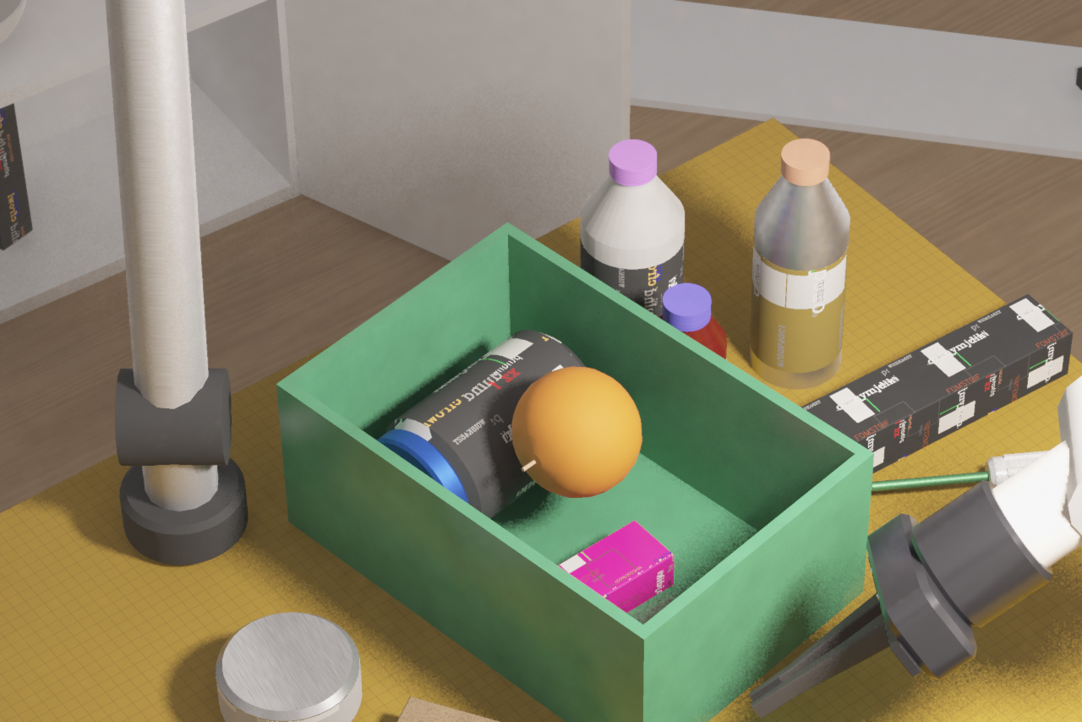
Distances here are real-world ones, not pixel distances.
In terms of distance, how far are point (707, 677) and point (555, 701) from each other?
0.093 metres

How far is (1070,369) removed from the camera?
2312 millimetres

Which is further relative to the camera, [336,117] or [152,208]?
[336,117]

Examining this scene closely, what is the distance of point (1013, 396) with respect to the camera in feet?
7.505

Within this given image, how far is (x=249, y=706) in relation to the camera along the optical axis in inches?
81.46

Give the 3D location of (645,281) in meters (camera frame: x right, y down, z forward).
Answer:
(0.066, -0.050, 2.251)

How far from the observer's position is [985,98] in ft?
11.779

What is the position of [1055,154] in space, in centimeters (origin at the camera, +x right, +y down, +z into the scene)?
(51.1, -20.6, 353.7)

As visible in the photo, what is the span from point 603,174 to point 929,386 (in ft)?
3.329

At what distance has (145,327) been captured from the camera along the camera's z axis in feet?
6.905

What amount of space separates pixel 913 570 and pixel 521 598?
247 mm

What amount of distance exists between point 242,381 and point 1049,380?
118.8 cm

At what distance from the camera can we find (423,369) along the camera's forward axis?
7.344 ft

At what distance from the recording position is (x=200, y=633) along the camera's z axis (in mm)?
2156

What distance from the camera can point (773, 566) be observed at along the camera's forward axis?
81.29 inches

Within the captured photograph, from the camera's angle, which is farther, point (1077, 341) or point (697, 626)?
point (1077, 341)

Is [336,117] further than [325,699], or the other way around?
[336,117]
